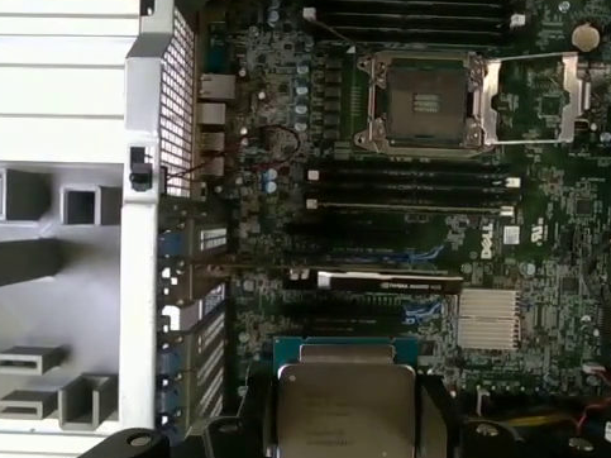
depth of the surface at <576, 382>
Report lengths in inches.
It's 14.7 in away.
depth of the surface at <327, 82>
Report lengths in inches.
It's 14.5 in away.
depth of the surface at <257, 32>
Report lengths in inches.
It's 14.6 in away.
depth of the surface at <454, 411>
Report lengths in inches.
It's 5.1 in away.
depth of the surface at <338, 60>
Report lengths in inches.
It's 14.4 in away.
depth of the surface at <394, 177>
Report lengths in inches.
It's 14.6 in away.
